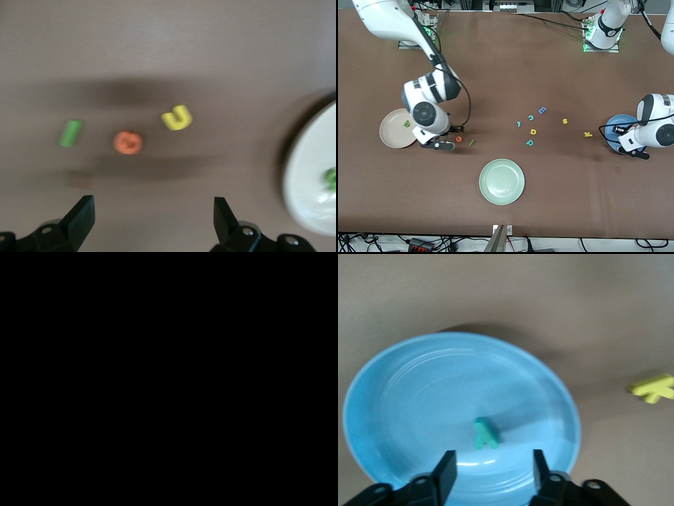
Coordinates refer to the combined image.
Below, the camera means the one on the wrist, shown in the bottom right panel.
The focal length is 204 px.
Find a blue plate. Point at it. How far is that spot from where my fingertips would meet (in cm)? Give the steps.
Where the fingertips would meet: pixel (494, 459), depth ≈ 16.4 cm
Blue plate: pixel (417, 390), depth ≈ 17.1 cm
Forward = object depth − fingertip depth = 17.1 − 16.4 = 0.7 cm
Right of the fingertips ≈ -6.6 cm
Down from the fingertips ≈ -5.5 cm
Total distance = √(forward² + right² + down²) = √(0.7² + (-6.6)² + (-5.5)²) = 8.6 cm
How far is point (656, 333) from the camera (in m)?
0.157
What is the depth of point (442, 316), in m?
0.151
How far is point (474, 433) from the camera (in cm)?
19.1
